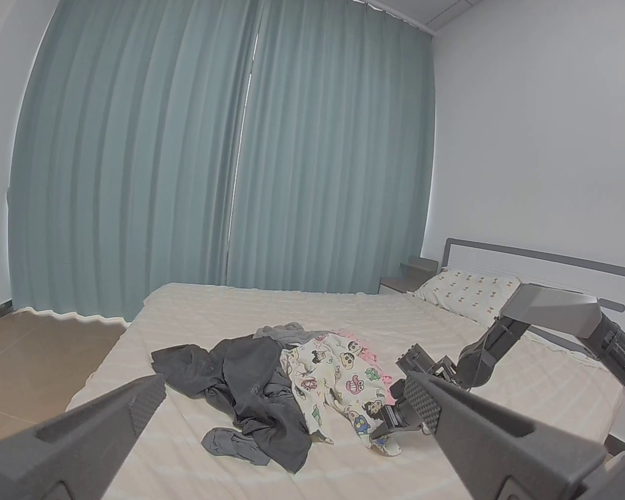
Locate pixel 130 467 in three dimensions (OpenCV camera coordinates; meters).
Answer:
(-0.285, 0.358, 0.272)

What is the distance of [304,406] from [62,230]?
6.178 feet

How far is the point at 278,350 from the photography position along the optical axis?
0.598 meters

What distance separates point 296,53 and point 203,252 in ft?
5.240

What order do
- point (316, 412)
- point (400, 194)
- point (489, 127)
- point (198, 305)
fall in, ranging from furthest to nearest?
point (400, 194), point (489, 127), point (198, 305), point (316, 412)

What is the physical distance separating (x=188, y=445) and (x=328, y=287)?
162.2 centimetres

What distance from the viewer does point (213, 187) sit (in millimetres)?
1556

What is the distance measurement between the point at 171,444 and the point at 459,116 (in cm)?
253.7

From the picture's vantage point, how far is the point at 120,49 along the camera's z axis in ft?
3.852

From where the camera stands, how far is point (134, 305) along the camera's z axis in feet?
4.833

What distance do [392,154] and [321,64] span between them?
0.895 metres

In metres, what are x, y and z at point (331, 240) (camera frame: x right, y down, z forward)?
(0.143, -0.069, 1.895)

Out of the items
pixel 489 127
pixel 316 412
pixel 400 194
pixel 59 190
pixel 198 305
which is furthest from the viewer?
pixel 400 194

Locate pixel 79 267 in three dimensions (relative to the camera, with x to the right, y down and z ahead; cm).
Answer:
(-158.3, 12.3, 132.6)

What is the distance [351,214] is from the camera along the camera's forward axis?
1.926 metres

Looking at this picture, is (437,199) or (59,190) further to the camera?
(437,199)

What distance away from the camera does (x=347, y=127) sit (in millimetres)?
1823

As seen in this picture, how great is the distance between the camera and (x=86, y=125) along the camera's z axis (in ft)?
3.930

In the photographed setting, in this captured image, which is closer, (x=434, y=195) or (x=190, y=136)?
(x=190, y=136)

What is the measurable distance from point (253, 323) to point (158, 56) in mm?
1820

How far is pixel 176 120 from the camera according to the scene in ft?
4.621

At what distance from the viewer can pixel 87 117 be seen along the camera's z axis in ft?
3.905
